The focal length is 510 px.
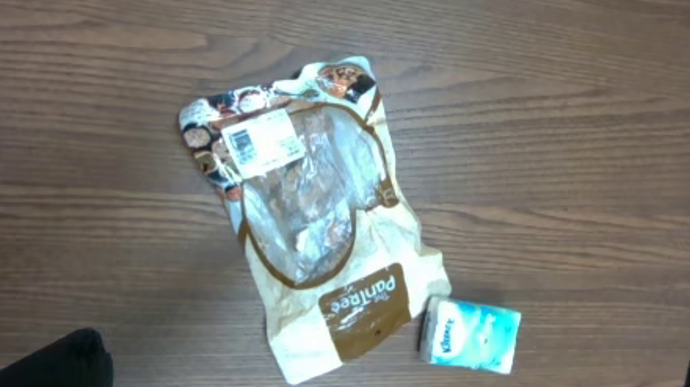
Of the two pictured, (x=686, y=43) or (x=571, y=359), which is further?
(x=686, y=43)

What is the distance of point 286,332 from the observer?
385 millimetres

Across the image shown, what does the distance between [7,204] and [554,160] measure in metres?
0.44

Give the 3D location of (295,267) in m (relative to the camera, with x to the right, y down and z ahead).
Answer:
(-0.036, 0.055, 0.384)

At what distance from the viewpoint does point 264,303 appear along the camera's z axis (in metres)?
0.40

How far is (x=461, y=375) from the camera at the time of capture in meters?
0.44

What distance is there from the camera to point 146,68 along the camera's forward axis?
0.38 metres

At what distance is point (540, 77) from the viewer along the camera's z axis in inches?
18.12

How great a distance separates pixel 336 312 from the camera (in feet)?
1.26

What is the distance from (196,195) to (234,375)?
0.14m

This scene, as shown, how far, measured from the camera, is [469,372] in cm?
44.0

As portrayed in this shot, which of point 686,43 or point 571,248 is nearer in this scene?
point 571,248

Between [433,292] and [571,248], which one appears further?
[571,248]

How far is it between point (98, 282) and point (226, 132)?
141mm

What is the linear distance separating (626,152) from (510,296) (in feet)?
0.61

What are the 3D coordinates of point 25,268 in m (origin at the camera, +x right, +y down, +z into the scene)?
(-0.220, 0.052, 0.360)

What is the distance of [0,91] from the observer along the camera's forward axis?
0.36 meters

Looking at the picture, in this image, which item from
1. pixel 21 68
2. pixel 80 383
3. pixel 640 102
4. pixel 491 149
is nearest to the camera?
pixel 80 383

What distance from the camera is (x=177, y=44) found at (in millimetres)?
385

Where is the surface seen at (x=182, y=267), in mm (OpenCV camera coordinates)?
(-120, 55, 385)

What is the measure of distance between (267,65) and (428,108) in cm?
13.9

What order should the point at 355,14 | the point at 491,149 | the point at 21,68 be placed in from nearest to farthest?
the point at 21,68 → the point at 355,14 → the point at 491,149
